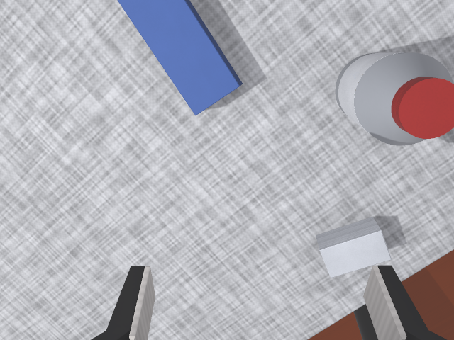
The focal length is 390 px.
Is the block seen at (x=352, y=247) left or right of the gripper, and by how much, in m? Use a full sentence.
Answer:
The off-center distance of the block seen at (x=352, y=247) from the gripper centerline is 0.092 m to the right.
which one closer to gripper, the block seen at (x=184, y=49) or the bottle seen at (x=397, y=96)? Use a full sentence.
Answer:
Of the block seen at (x=184, y=49) and the bottle seen at (x=397, y=96), the one closer to the gripper's fingertips is the bottle.
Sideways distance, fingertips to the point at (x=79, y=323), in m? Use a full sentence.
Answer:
Compared with the fingertips, the point at (x=79, y=323) sits off to the side by 0.163 m to the left.
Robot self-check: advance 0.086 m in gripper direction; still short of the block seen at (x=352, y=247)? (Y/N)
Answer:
Y
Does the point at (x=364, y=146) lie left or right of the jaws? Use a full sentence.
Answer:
To bring the tool in line with the point at (x=364, y=146), nudge it right.
